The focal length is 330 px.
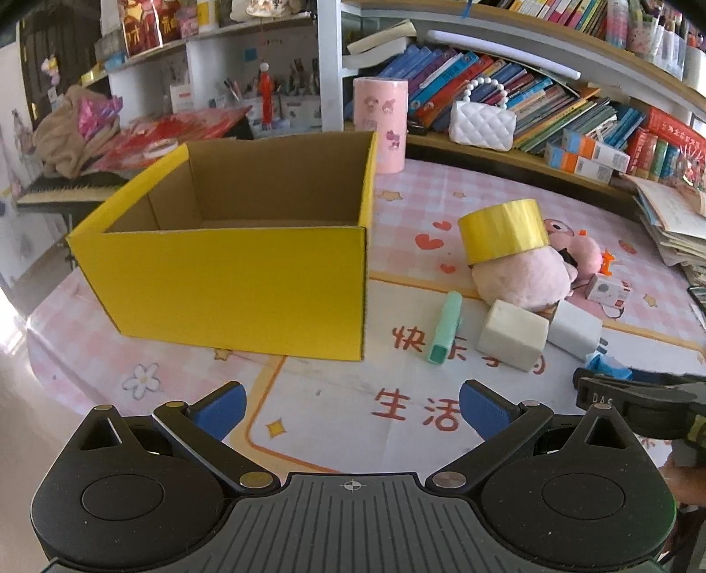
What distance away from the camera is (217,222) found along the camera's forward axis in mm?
412

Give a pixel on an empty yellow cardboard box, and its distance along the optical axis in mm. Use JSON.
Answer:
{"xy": [247, 269], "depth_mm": 196}

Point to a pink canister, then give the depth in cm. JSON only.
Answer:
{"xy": [381, 124], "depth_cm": 45.6}

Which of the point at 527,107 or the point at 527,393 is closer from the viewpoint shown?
the point at 527,393

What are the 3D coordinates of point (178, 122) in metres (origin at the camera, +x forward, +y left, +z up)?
(0.634, 0.433, 0.446)

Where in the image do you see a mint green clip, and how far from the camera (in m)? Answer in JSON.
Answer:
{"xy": [445, 329], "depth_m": 0.248}

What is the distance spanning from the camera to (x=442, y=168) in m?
0.550

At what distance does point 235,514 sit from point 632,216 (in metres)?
0.779

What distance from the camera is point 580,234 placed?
0.319 metres

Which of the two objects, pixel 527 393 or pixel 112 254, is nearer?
pixel 112 254

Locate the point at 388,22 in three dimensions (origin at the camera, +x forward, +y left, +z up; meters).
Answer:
(0.577, -0.082, 0.683)

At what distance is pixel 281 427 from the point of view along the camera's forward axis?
213mm

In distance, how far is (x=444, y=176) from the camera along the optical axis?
0.523 m

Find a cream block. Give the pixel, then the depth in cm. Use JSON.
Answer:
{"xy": [514, 335], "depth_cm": 23.6}

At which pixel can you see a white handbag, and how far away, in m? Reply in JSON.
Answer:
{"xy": [483, 124], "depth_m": 0.511}

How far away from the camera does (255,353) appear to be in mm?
258

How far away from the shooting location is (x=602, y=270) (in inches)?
11.72

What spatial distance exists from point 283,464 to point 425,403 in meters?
0.108

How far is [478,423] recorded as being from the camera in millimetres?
115

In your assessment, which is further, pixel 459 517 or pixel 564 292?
pixel 564 292

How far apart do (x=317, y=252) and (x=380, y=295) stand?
134 mm

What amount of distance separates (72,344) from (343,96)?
61.4cm
